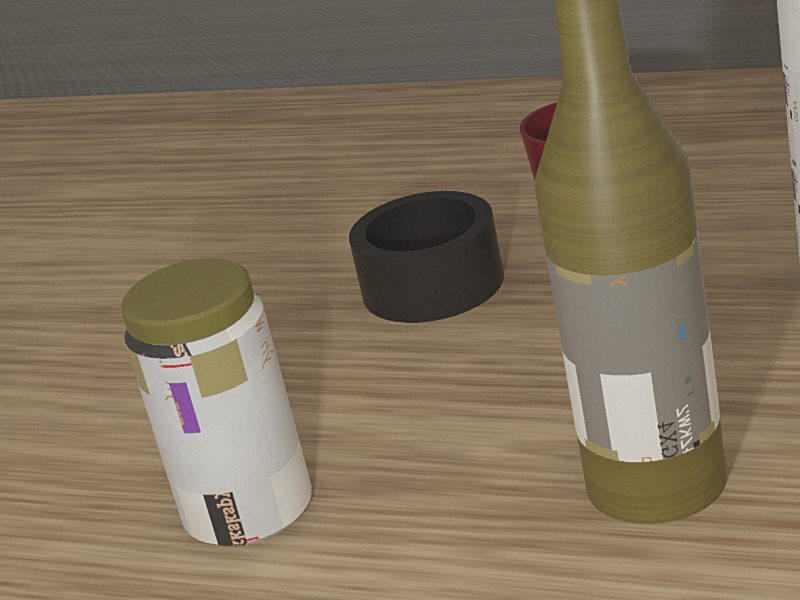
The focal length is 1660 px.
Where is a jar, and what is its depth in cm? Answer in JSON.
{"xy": [216, 401], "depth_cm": 86.8}
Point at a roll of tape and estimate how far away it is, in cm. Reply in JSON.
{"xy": [429, 271], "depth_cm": 108.0}
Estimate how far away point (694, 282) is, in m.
0.815
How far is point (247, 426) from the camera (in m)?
0.881
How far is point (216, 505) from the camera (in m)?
0.899
